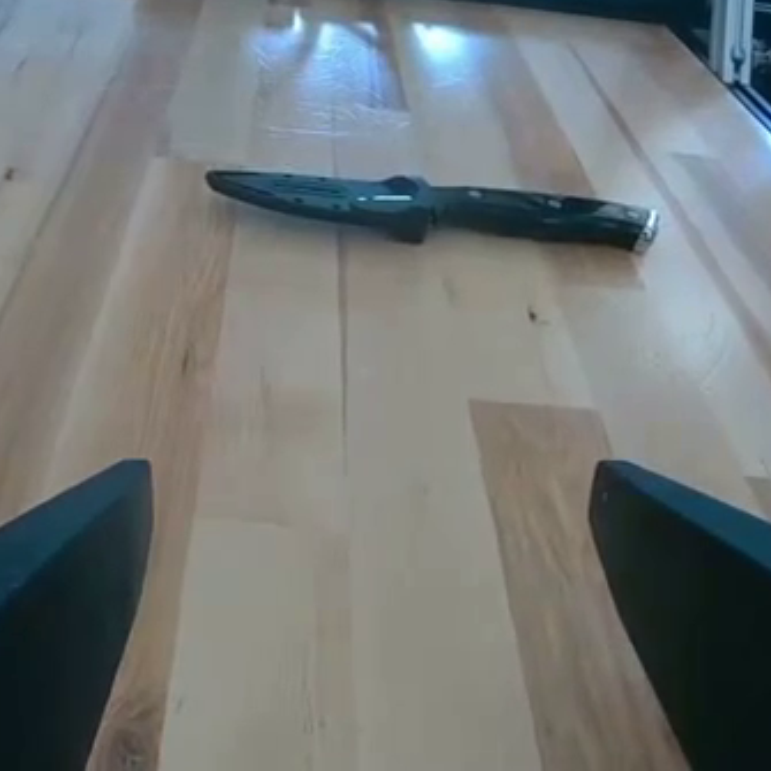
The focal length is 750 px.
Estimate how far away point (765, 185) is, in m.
0.402
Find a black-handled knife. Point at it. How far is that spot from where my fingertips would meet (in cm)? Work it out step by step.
Where the fingertips would meet: pixel (387, 495), depth ~ 11.0 cm
Black-handled knife: pixel (397, 205), depth ~ 31.7 cm
Ahead = object depth - fingertip depth = 31.7 - 11.0 = 20.7 cm
Right of the fingertips ~ 2.3 cm
Down from the fingertips ~ -8.6 cm
Distance = sqrt(ahead**2 + right**2 + down**2) = sqrt(20.7**2 + 2.3**2 + (-8.6)**2) = 22.5 cm
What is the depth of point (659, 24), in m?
0.594
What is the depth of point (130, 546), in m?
0.095
